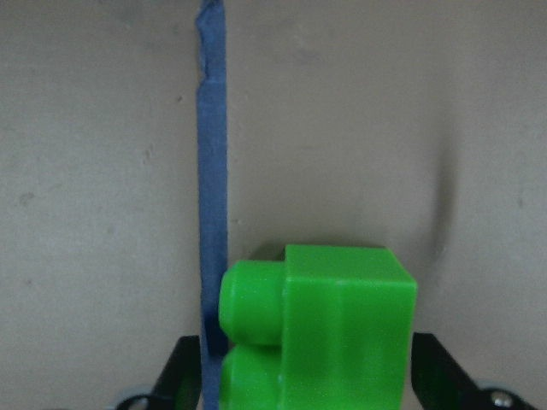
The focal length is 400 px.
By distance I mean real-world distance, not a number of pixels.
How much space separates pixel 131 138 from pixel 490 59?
123 mm

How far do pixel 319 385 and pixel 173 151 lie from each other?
0.09 meters

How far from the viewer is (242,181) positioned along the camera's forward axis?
0.14 metres

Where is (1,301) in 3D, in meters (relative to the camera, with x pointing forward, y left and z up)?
(0.153, 0.106, -0.037)

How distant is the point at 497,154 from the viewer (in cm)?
13.7

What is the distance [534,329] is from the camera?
0.15 m

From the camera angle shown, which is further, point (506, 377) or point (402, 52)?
point (506, 377)

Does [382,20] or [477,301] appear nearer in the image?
[382,20]

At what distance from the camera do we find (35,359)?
0.520 ft

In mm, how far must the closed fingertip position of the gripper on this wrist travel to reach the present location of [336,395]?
41

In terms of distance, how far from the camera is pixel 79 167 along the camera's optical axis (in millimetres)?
140

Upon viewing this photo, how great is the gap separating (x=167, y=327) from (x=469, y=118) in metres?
0.13

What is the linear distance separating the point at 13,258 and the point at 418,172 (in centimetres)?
15.2

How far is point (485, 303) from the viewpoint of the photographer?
0.15 metres

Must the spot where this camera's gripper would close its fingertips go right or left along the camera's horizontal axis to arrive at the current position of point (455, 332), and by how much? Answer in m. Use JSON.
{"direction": "right", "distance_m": 0.058}

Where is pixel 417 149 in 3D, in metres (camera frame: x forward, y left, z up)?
(0.137, -0.049, 0.019)

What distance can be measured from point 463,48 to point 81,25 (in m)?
0.12

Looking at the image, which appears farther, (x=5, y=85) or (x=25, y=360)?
(x=25, y=360)

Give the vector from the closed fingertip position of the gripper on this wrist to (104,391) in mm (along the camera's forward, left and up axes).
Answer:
(1, 81, -18)

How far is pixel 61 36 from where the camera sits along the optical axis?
0.426 feet

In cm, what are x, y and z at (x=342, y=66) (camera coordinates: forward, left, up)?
(13.1, -2.2, 4.6)

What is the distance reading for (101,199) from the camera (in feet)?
0.47

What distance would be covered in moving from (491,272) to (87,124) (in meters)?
0.15

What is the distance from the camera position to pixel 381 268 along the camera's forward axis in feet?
0.40

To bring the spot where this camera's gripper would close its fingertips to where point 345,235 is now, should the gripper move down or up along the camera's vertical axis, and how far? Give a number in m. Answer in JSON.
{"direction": "up", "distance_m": 0.047}
